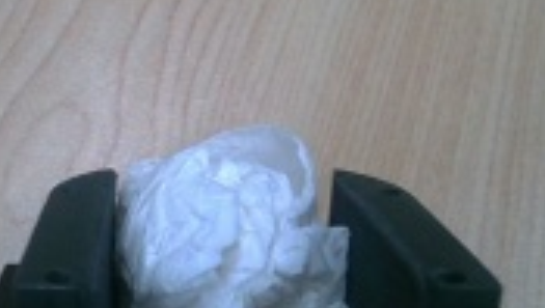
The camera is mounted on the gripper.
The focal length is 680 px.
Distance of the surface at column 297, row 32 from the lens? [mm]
140 millimetres
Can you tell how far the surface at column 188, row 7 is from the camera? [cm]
13.9 centimetres
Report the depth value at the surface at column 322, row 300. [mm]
88 millimetres
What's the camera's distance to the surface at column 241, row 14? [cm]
14.0 centimetres
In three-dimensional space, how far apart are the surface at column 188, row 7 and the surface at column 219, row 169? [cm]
6.1 centimetres
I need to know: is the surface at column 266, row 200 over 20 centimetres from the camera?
nope
